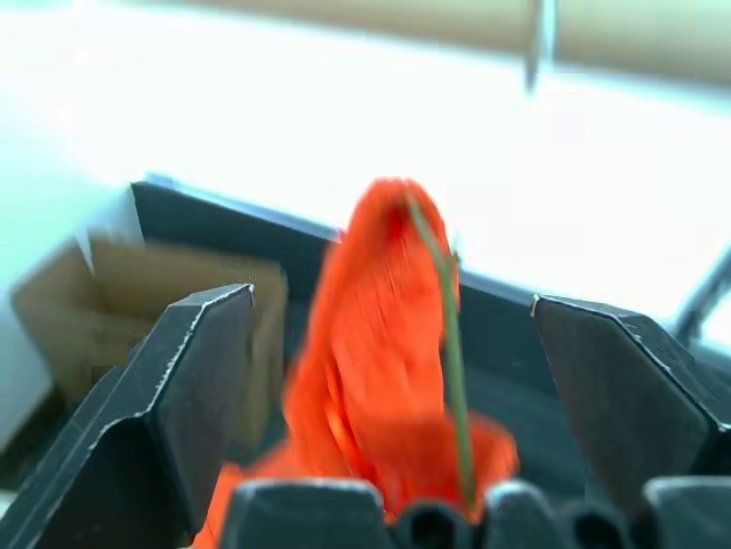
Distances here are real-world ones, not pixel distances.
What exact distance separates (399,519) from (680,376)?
4.5 cm

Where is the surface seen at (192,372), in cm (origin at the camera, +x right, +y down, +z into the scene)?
(-2.5, 1.5, 6.8)

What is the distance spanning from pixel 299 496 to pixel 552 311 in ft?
0.229

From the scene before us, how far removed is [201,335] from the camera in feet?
0.243

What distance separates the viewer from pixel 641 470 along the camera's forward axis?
0.227ft

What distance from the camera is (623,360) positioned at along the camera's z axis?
73mm

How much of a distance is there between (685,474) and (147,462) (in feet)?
0.243

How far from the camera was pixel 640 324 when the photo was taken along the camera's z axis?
0.252 ft

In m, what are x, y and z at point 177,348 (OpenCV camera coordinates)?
(-0.027, 0.011, 0.067)

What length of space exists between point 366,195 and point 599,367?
0.061 m

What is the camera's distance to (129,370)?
65mm

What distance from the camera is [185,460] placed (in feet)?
0.214

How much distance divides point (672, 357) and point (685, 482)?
2.2 centimetres

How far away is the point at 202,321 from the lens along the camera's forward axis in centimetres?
7.6

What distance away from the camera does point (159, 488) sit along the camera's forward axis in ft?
0.205

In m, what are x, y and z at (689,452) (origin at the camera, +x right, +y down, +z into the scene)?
(0.046, 0.025, 0.061)

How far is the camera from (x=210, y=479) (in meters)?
0.074
